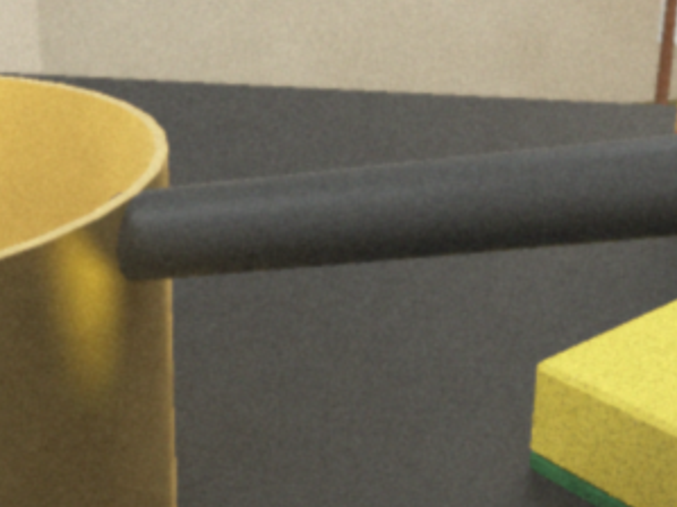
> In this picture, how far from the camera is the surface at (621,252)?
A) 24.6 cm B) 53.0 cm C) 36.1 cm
B
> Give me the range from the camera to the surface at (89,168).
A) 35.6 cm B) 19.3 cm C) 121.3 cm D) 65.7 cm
A
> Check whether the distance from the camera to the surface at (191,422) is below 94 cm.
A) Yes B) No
A
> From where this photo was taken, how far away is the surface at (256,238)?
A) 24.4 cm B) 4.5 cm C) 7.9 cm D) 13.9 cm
A
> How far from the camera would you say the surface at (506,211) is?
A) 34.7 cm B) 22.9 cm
B
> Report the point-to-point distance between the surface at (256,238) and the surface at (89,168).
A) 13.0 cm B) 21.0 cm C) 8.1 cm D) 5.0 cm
A
